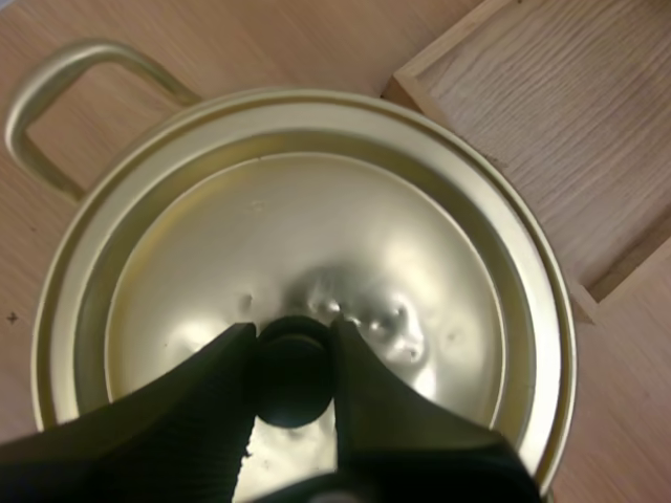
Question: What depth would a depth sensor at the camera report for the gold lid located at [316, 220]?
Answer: Approx. 5.7 inches.

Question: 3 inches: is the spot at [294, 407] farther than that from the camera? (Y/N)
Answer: Y.

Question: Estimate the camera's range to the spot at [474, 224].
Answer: Approx. 5.7 inches.

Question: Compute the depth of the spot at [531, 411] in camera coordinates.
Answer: Approx. 5.5 inches.

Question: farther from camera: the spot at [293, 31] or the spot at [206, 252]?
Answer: The spot at [293, 31].

